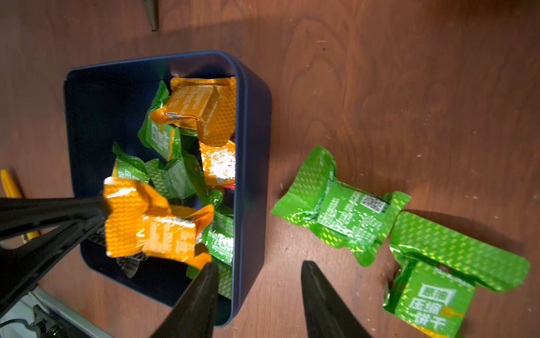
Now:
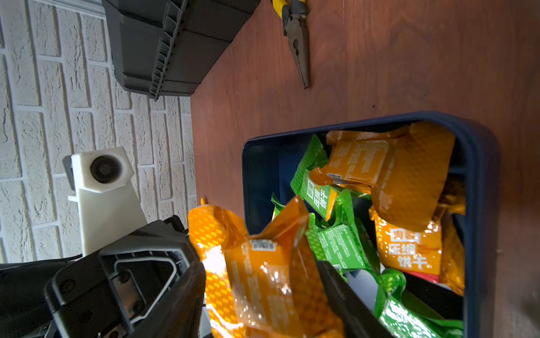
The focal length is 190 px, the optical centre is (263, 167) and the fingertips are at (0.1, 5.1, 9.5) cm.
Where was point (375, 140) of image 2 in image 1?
[205, 85]
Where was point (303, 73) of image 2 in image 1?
[150, 14]
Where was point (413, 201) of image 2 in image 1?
[223, 129]
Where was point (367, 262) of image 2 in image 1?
[197, 188]
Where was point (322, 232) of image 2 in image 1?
[164, 173]
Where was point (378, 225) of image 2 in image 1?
[203, 153]
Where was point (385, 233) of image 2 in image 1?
[208, 159]
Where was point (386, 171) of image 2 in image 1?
[210, 110]
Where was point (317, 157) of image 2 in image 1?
[161, 101]
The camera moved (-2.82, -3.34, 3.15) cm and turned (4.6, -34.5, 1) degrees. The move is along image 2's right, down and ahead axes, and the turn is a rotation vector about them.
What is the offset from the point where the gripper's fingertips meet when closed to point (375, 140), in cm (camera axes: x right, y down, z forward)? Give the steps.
Match in image 1: (205, 85)
Lens distortion: small
Without the rotation = (205, 85) rotated by (-4.6, 34.5, -1) degrees = (322, 103)
Parallax in x = 322 - 375 = -53 px
Pixels from centre = 322 - 263 = 59 px
Depth = (focal length × move right - pixels from centre × move ahead) / parallax = (190 × (-2.82) - 59 × 3.15) / (-53) = (-535.8 - 185.85) / (-53) = -721.65 / (-53) = 13.6 cm
Right of the camera ≈ 8.1 cm
Down from the camera ≈ -1.7 cm
From the fingertips = (right, down, depth) - fingertips = (8.1, -1.7, 13.6) - (0.1, 5.1, 9.5) = (8.0, -6.8, 4.1) cm
Would the fingertips close on that exact spot? no
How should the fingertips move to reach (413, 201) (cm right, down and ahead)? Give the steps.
Match in image 1: (223, 129)
Lens distortion: small
Without the rotation = (223, 129) rotated by (-4.6, 34.5, -1) degrees = (341, 143)
Parallax in x = 341 - 413 = -72 px
Pixels from centre = 341 - 263 = 78 px
Depth = (focal length × move right - pixels from centre × move ahead) / parallax = (190 × (-2.82) - 78 × 3.15) / (-72) = (-535.8 - 245.7) / (-72) = -781.5 / (-72) = 10.9 cm
Right of the camera ≈ 8.6 cm
Down from the camera ≈ 1.8 cm
From the fingertips = (right, down, depth) - fingertips = (8.6, 1.8, 10.9) - (0.1, 5.1, 9.5) = (8.5, -3.3, 1.4) cm
Would the fingertips close on that exact spot? no
